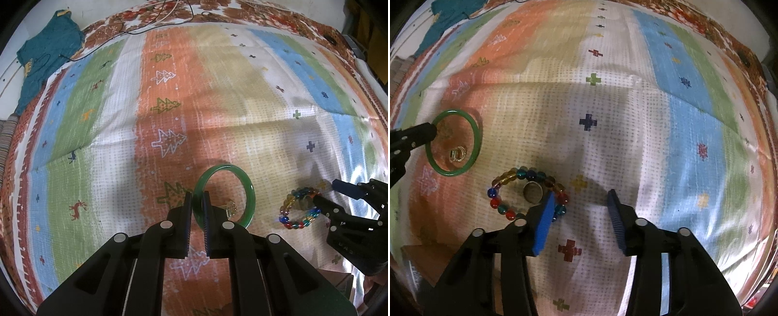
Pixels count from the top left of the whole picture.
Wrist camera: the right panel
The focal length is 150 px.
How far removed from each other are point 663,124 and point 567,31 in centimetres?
21.3

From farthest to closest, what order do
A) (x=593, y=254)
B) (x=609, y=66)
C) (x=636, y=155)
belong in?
1. (x=609, y=66)
2. (x=636, y=155)
3. (x=593, y=254)

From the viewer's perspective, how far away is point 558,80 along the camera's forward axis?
0.489ft

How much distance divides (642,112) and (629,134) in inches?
1.19

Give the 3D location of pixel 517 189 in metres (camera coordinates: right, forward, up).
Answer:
(-0.058, 0.120, -0.027)

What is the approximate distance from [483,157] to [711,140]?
26.8 cm

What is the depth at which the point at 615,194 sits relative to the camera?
0.354ft

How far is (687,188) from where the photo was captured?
0.12 meters

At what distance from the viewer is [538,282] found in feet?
0.31

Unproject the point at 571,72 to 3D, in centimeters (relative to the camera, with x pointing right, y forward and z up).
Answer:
(-1.4, 15.0, 9.7)

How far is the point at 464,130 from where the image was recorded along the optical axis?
0.429 ft

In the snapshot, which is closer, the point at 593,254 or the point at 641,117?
the point at 593,254

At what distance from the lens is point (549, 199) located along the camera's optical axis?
0.328 ft

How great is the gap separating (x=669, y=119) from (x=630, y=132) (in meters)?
0.05

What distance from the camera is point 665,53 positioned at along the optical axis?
18.4 cm

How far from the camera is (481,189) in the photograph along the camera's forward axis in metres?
0.12

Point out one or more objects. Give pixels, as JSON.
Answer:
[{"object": "beaded bracelet", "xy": [516, 175]}, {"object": "plain metal ring", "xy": [533, 192]}]

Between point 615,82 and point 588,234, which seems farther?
point 615,82
